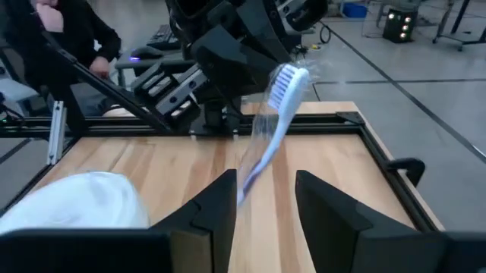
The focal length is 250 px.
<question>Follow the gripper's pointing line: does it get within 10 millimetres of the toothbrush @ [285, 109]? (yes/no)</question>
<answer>no</answer>
